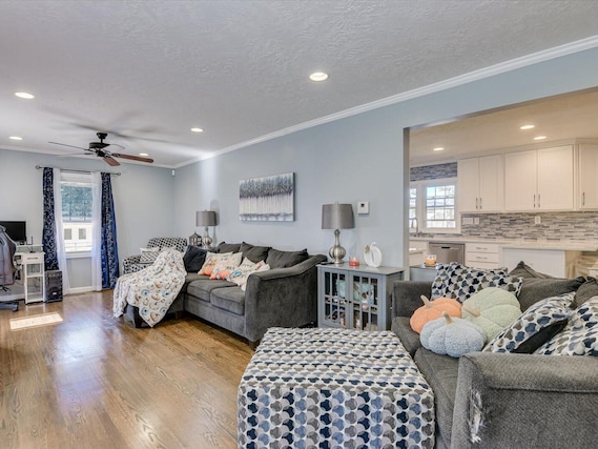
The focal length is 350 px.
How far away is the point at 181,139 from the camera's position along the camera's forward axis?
4926 mm

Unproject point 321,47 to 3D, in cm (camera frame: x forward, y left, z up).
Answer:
(235, -15, 120)

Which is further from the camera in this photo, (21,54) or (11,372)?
(11,372)

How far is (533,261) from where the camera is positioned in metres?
4.73

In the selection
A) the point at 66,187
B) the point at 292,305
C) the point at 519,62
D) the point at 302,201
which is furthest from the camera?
the point at 66,187

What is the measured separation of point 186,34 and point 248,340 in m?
2.68

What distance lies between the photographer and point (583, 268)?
4.69 meters

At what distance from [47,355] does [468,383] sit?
359 centimetres

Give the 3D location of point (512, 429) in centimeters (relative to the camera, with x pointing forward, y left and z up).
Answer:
(122, -74, -71)

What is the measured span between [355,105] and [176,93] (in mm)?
1760

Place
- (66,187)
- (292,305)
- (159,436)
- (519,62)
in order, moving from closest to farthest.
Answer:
(159,436)
(519,62)
(292,305)
(66,187)

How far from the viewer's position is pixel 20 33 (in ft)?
6.82

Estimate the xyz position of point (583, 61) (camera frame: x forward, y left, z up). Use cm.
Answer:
(234, -189, 108)

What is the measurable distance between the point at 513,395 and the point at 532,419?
99 millimetres

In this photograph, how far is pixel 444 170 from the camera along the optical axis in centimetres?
645

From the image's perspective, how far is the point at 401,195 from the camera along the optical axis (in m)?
3.30

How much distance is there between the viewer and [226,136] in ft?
15.7

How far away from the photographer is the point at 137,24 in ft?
6.64

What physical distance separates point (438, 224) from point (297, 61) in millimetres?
4913

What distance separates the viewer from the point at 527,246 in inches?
187

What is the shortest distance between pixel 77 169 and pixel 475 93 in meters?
6.09

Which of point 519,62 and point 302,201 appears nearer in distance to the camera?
point 519,62

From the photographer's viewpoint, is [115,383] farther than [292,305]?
No
